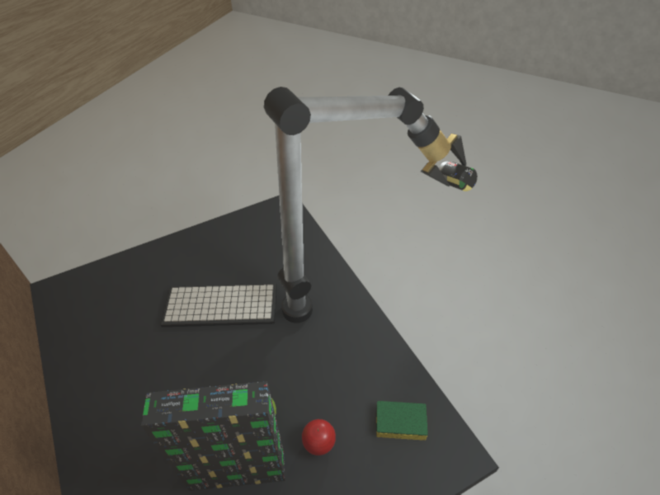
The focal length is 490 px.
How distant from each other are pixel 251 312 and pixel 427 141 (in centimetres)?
63.5

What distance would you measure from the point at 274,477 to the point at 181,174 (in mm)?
2105

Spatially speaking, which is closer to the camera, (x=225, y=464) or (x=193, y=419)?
(x=193, y=419)

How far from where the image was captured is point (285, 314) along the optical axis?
130.3 cm

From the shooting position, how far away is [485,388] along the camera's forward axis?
1.875 meters

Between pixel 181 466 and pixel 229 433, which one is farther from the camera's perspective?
pixel 181 466

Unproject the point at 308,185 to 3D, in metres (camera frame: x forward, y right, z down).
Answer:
(2.700, -0.116, -0.343)

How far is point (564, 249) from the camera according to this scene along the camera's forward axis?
2346 mm

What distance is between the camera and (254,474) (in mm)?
997

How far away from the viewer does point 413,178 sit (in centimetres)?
272.2

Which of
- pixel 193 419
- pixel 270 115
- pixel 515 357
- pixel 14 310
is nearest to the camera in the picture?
pixel 193 419

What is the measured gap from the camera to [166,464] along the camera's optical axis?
3.506ft

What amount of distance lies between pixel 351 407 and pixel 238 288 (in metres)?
0.460

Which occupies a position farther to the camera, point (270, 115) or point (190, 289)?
point (190, 289)

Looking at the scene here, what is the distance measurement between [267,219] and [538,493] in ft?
4.156

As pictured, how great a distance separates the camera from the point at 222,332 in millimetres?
1295

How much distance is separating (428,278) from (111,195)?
68.64 inches

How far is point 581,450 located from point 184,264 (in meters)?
1.487

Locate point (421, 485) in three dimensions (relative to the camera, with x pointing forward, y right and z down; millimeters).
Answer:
(1031, 192, 500)

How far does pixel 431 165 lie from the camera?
124.5cm

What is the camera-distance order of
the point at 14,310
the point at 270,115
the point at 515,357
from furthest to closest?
the point at 515,357
the point at 14,310
the point at 270,115

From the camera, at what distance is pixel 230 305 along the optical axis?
133.7 cm

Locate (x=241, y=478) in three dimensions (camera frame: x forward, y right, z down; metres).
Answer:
(1.004, -0.181, 0.472)
